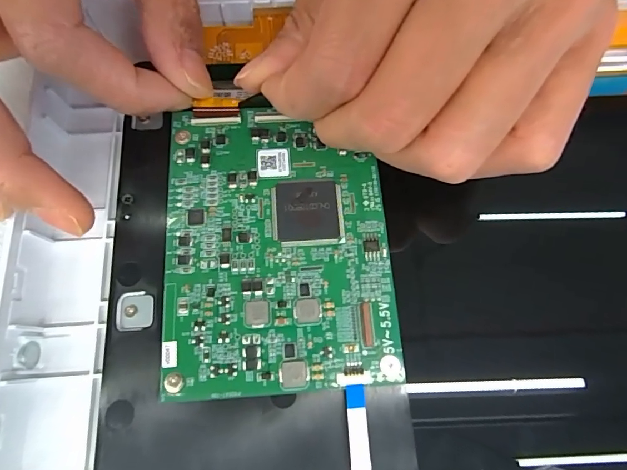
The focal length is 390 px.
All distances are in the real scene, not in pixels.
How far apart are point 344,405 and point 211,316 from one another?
4.6 cm

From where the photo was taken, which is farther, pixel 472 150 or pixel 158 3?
pixel 158 3

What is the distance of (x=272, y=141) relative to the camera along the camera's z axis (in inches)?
5.28

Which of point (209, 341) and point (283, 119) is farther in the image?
point (283, 119)

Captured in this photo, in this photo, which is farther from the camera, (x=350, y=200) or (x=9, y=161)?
(x=350, y=200)

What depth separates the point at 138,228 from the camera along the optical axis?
0.13 meters

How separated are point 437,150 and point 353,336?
5.8 centimetres

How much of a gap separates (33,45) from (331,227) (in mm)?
94

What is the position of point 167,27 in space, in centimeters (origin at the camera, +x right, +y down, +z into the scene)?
(-4.6, -6.5, 12.2)

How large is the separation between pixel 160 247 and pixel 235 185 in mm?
31

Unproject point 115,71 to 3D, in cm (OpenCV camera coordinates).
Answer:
(-5.7, -4.7, 11.2)

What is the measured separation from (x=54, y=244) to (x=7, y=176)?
36mm

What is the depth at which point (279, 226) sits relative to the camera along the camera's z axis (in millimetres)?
124

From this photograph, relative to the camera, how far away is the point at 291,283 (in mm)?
120

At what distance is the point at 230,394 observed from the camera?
4.32 inches

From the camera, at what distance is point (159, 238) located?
128 millimetres

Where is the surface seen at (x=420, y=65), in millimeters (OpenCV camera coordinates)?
(24, -38, 87)

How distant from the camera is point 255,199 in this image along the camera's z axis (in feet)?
0.42

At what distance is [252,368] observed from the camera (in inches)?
4.39

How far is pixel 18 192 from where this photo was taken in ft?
0.33

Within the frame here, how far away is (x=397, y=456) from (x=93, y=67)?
138 mm
